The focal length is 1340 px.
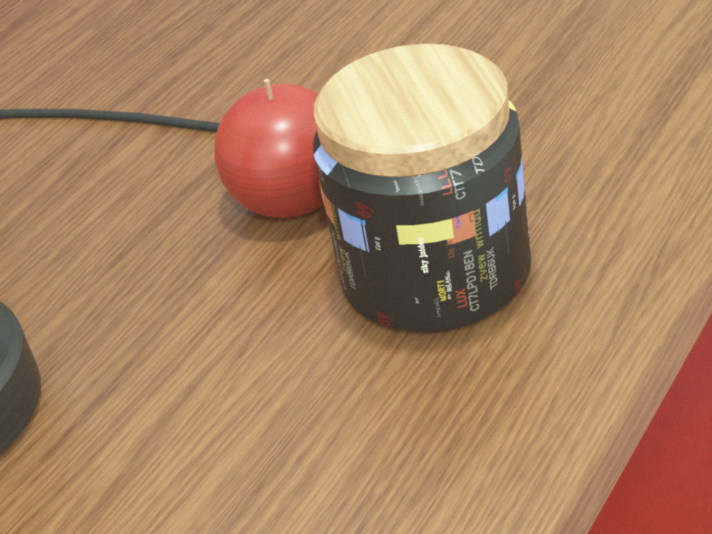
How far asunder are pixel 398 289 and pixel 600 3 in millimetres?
302

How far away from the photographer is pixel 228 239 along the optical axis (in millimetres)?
671

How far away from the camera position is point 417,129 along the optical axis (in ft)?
1.772

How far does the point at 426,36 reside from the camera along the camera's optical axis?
79.5 cm

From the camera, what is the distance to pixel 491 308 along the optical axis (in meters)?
0.589

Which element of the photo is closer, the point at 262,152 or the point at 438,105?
the point at 438,105

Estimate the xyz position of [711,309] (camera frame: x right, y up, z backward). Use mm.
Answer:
(164, -20, -618)

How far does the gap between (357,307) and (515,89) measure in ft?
0.646

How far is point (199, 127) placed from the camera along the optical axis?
75.0 cm

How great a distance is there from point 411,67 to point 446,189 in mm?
67

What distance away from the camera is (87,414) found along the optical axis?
0.590 meters

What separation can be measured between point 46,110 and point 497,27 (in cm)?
27.0

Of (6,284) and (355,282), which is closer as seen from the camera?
(355,282)

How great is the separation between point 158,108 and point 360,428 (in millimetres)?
295

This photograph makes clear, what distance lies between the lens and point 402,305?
58.2cm

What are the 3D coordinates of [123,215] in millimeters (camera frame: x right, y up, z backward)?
(-122, 27, -701)

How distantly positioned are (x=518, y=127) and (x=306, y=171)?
11.9 centimetres

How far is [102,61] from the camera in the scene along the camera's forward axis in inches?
32.73

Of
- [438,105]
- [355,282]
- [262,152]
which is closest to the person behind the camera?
[438,105]

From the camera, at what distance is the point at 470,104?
0.548m

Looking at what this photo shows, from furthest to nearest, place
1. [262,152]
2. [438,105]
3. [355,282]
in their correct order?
1. [262,152]
2. [355,282]
3. [438,105]

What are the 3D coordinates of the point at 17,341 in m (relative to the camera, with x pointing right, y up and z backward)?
(-0.148, -0.033, -0.584)
